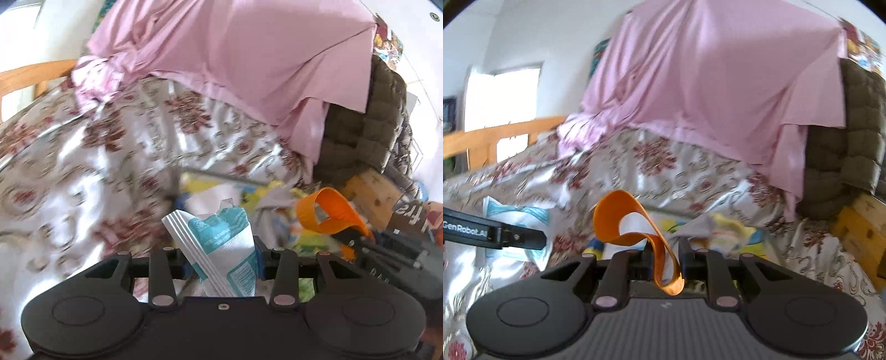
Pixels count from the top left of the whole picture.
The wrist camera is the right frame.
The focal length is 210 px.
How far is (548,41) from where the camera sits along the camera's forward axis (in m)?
1.043

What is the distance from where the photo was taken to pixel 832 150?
53.3 cm

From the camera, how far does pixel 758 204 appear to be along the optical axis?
0.580 metres

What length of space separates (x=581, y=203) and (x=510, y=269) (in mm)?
273

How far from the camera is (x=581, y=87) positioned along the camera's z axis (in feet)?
3.657

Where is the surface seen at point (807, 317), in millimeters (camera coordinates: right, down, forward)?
(40, 36, 41)

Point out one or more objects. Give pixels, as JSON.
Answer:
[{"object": "orange strap", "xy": [631, 221]}]

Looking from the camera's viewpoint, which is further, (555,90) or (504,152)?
(555,90)

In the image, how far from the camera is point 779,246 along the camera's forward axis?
54.2cm

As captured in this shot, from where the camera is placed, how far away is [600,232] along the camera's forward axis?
15.2cm

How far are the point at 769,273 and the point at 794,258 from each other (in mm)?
482

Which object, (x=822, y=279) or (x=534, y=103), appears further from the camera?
(x=534, y=103)

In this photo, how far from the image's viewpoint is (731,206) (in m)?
0.565

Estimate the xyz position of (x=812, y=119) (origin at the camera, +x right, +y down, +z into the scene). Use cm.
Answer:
(51.4, -26.0, 56.0)

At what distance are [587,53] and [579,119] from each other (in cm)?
65.2

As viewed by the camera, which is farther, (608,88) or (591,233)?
(608,88)

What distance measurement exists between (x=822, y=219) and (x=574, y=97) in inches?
58.20

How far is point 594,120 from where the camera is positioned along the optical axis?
860mm
